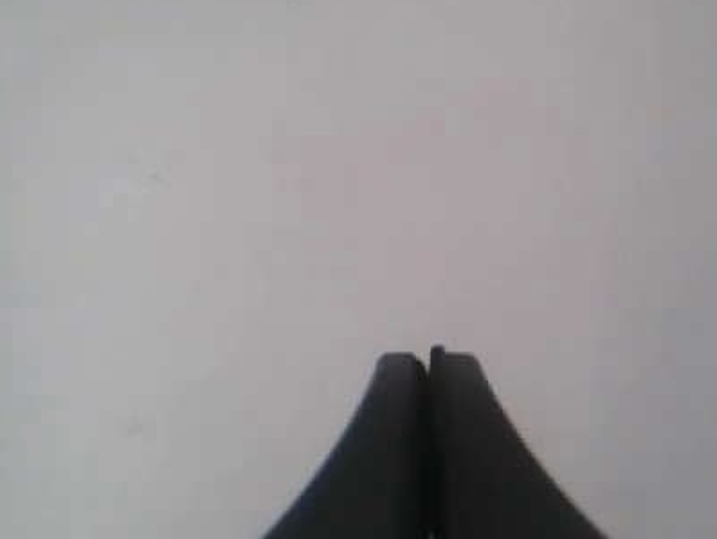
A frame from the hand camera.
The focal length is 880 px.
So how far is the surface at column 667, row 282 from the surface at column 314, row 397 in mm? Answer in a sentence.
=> That's roughly 123 millimeters.
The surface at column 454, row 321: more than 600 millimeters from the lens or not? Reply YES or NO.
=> NO
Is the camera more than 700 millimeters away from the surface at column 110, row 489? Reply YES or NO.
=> NO
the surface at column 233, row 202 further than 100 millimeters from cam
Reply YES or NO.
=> YES
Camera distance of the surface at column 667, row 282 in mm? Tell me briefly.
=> Somewhere near 293 millimeters.
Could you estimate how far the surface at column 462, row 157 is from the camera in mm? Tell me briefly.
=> Maybe 298 millimeters.
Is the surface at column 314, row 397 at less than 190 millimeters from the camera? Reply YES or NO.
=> NO
